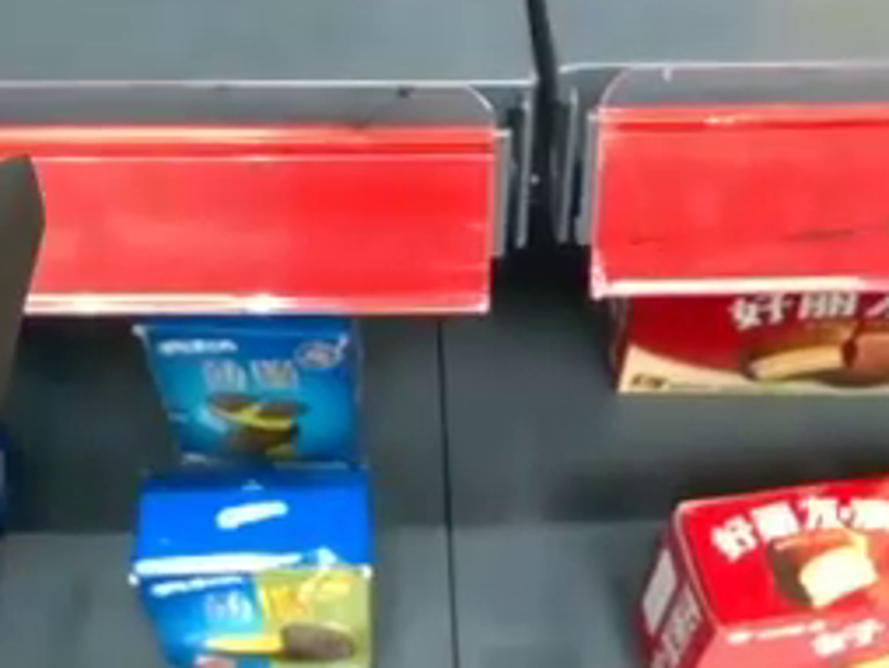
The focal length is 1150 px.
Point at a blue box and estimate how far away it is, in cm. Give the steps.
Pixel: (250, 571)
Endpoints: (134, 573), (372, 573)
Apparent size = 372 − 134 = 238 px
Physical size ≈ 9.4 cm
Distance from the camera = focal length × physical size ÷ apparent size = 1150 × 9.4 ÷ 238 = 45.4 cm
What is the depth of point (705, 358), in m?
0.620
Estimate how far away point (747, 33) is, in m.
0.242
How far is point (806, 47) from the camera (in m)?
0.239
